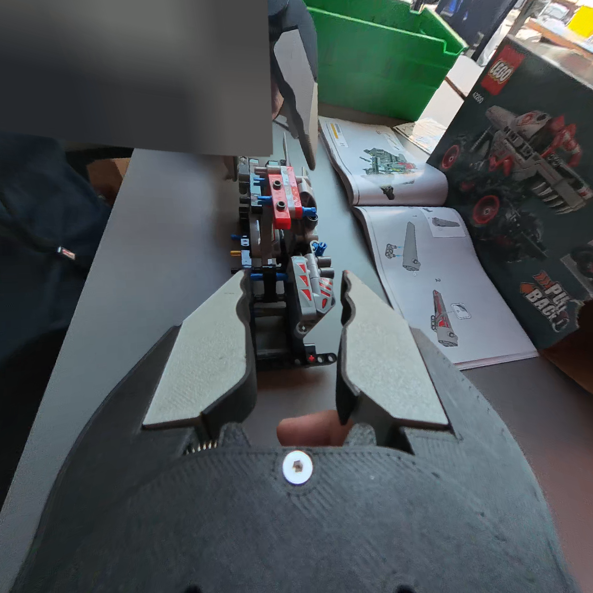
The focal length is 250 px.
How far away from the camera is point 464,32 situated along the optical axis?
46.63 inches

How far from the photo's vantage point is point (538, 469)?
0.175 meters

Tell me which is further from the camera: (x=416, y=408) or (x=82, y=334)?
(x=82, y=334)

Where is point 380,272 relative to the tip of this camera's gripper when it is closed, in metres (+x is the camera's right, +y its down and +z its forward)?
(0.083, -0.009, 0.091)

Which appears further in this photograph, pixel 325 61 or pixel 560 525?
pixel 325 61

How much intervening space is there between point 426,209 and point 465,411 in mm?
283

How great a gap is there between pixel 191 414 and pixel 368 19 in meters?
0.683

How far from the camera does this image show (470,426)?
0.061m

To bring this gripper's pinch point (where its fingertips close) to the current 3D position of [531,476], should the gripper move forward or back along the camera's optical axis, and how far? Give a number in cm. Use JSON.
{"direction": "back", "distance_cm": 10.0}

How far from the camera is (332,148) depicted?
332 mm

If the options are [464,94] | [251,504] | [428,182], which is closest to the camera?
[251,504]

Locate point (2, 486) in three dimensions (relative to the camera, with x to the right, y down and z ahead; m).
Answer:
(-0.223, 0.144, 0.189)

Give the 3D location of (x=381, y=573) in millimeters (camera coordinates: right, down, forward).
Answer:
(13, 42, 38)

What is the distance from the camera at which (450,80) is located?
23.08 inches

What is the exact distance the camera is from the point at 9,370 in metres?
0.192

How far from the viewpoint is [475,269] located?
0.268 m

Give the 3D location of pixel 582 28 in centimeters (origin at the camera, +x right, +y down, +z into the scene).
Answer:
(175.3, -164.1, 152.4)

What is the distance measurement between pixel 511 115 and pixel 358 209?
15.7 centimetres

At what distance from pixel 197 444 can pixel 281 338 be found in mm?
130

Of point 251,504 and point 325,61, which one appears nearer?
point 251,504

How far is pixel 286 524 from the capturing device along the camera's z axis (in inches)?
1.67

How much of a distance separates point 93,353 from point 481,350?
0.994 ft

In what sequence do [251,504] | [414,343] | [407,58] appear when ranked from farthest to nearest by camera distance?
1. [407,58]
2. [414,343]
3. [251,504]

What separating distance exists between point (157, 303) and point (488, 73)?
0.381 meters

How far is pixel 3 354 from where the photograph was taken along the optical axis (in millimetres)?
191

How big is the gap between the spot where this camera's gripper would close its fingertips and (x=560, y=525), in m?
0.235

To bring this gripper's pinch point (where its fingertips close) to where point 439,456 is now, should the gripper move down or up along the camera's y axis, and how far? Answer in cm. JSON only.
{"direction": "down", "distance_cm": 5.0}
